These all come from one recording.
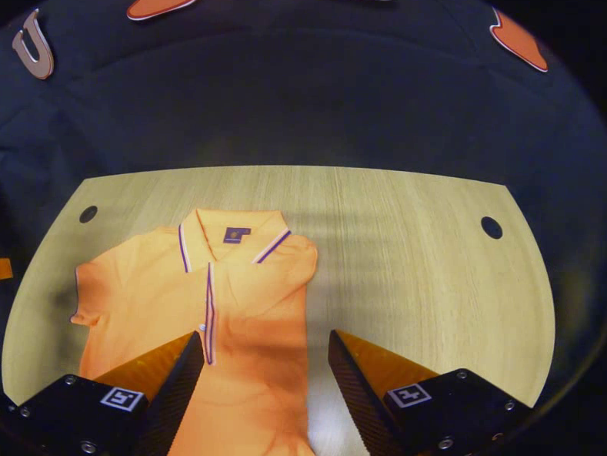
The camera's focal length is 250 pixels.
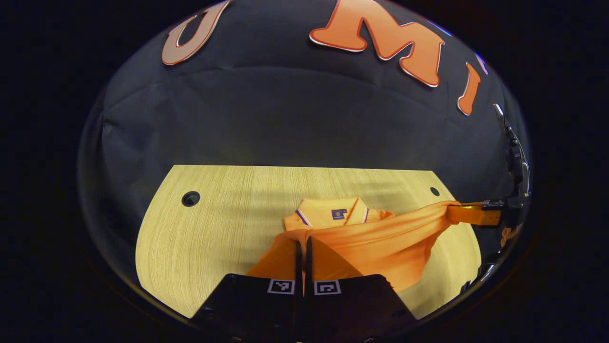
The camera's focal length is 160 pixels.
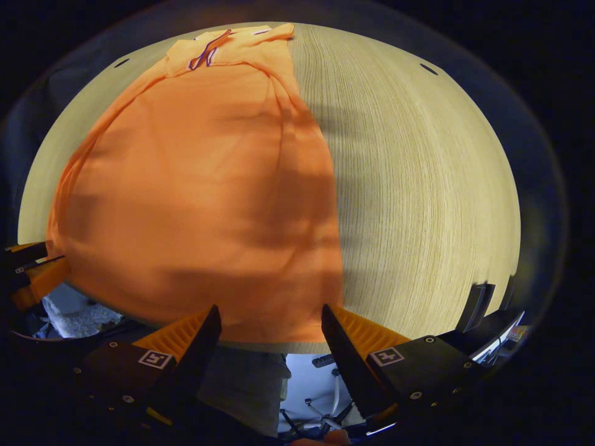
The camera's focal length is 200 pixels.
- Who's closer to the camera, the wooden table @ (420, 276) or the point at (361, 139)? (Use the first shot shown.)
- The wooden table @ (420, 276) is closer to the camera.
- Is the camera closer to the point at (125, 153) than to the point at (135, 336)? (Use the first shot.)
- No
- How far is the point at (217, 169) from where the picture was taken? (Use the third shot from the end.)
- It's about 47.8 cm away.
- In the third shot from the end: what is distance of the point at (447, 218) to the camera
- Somewhere near 39.4 cm.
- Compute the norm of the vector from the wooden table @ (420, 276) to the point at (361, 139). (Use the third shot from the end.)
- They're about 27.2 cm apart.
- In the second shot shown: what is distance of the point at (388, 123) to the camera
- The point at (388, 123) sits about 35.1 cm away.
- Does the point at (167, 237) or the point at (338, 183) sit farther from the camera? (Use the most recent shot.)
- It's the point at (338, 183).
